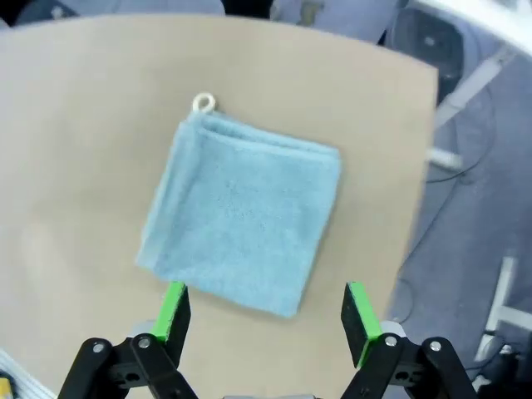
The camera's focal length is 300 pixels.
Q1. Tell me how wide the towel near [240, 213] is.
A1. 16.2 cm

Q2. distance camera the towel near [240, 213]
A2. 28.6 cm

